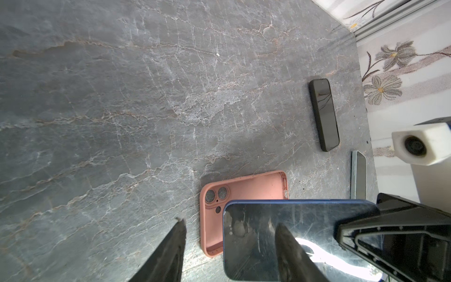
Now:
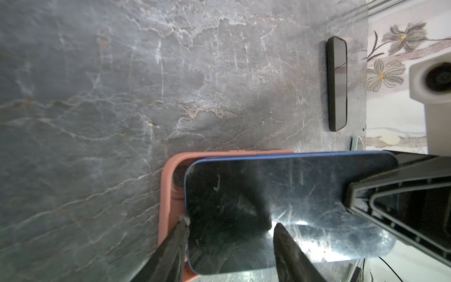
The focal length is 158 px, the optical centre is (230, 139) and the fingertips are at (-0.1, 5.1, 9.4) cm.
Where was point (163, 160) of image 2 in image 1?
[199, 188]
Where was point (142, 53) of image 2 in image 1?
[187, 136]
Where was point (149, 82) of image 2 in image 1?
[191, 150]
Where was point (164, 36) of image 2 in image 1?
[196, 125]
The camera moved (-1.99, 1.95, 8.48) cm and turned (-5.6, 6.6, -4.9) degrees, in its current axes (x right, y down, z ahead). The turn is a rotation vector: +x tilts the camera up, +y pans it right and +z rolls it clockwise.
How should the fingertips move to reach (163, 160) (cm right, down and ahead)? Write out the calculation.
Same point in image 1: (199, 188)
Lens distortion: small
Without the rotation = (199, 188) rotated by (5.6, -6.6, 4.9) degrees = (177, 169)
Disparity in x = 177 − 163 = 14 px
Pixels from centre = 177 − 230 = -53 px
Depth = (focal length × move right − pixels from centre × move ahead) / disparity = (158 × (-1.99) − (-53) × 8.48) / 14 = (-314.42 − (-449.44)) / 14 = 135.02 / 14 = 9.6 cm
Right of the camera = (x − centre x) × depth / focal length = (163 − 230) × 9.6 / 158 = -4.1 cm
Down from the camera = (y − centre y) × depth / focal length = (160 − 139) × 9.6 / 158 = 1.3 cm
From the fingertips = (right, down, depth) − fingertips = (-4.1, 1.3, 9.6) − (-0.1, 5.1, 9.4) = (-4.0, -3.8, 0.2) cm
Between the fingers? no
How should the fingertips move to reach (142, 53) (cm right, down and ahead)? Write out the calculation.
Same point in image 1: (187, 136)
Lens distortion: small
Without the rotation = (187, 136) rotated by (5.6, -6.6, 4.9) degrees = (167, 115)
Disparity in y = 115 − 53 = 62 px
Pixels from centre = 115 − 139 = -24 px
Depth = (focal length × move down − pixels from centre × move ahead) / disparity = (158 × 1.95 − (-24) × 8.48) / 62 = (308.1 − (-203.52)) / 62 = 511.62 / 62 = 8.3 cm
Right of the camera ≈ -4.7 cm
Down from the camera ≈ -4.2 cm
From the fingertips = (right, down, depth) − fingertips = (-4.7, -4.2, 8.3) − (-0.1, 5.1, 9.4) = (-4.6, -9.3, -1.1) cm
Between the fingers? no
